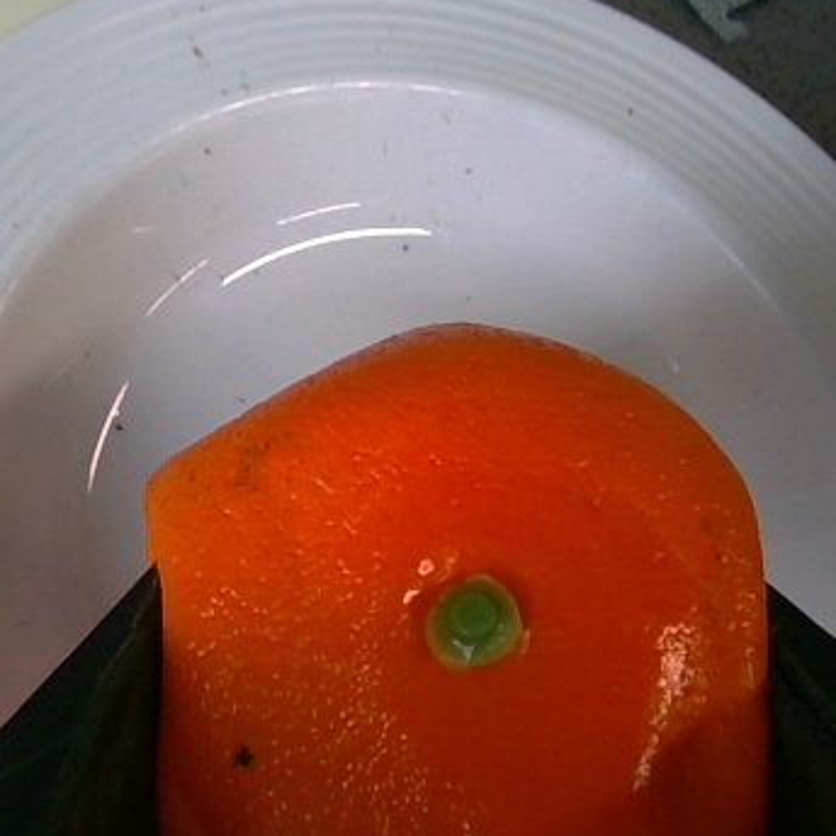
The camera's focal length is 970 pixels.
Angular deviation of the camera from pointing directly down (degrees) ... 28
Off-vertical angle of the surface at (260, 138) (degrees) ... 50
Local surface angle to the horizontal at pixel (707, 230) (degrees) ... 33
